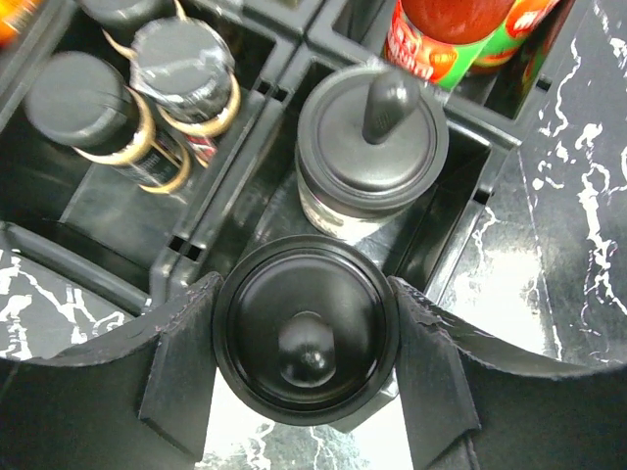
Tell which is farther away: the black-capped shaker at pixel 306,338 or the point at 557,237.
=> The point at 557,237
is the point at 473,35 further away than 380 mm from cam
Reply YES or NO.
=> NO
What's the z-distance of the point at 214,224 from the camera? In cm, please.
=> 18.3 cm
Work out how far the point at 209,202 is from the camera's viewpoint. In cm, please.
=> 18.5 cm
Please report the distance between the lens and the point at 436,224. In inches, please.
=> 8.7 in
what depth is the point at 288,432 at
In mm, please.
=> 248 mm
